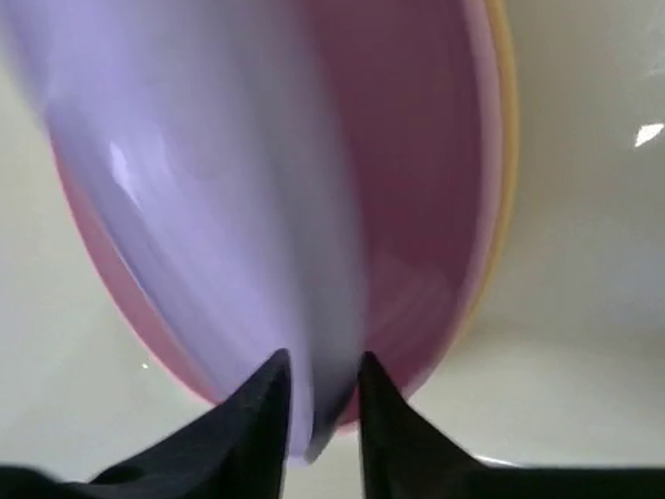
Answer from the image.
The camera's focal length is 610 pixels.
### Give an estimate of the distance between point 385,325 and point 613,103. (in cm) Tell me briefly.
Close to 8.5 centimetres.

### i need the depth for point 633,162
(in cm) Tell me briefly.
About 14.8 centimetres from the camera.

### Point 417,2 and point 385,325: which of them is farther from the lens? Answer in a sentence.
That would be point 385,325.

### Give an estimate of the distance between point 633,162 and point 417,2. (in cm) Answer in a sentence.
That's roughly 6.6 centimetres.

